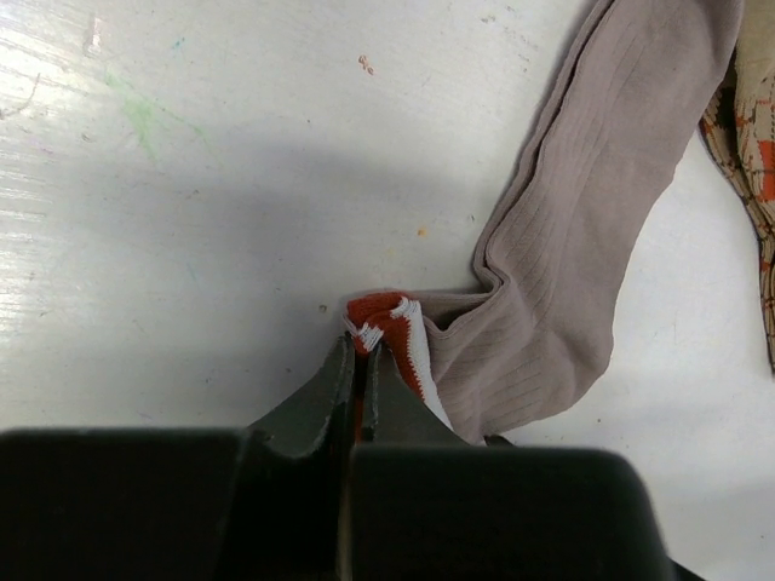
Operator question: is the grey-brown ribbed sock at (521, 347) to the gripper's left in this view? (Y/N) N
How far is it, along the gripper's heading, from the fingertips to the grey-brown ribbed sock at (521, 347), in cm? 2.7 centimeters
